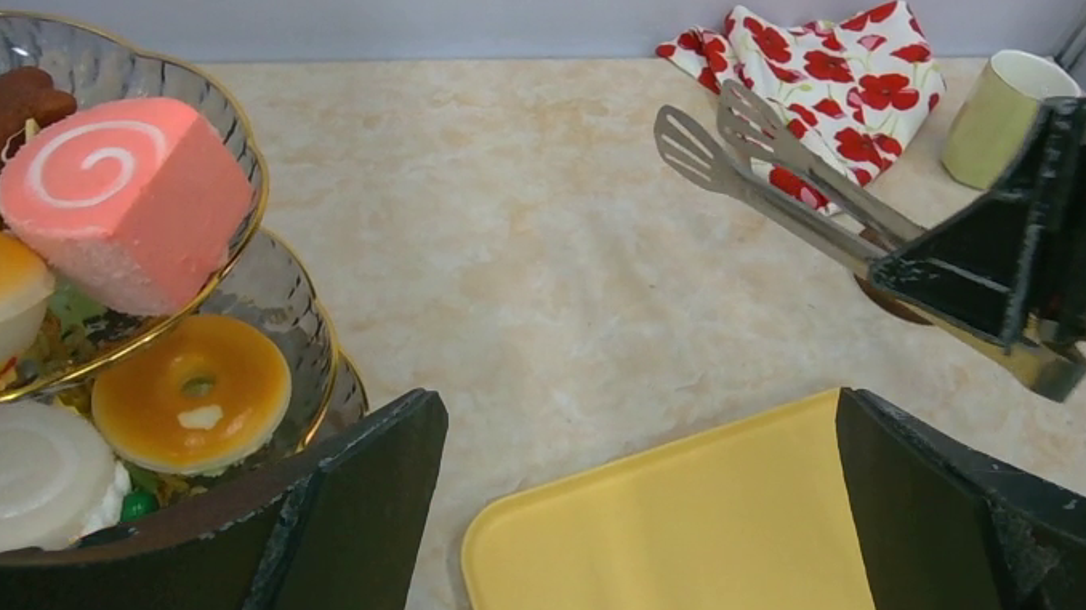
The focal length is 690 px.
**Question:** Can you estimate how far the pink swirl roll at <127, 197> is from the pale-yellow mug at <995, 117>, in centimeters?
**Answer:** 66.0 cm

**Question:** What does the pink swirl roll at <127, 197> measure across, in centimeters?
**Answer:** 5.9 cm

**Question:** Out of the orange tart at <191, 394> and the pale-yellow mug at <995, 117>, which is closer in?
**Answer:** the orange tart

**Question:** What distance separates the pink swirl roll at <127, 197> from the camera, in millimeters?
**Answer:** 181 mm

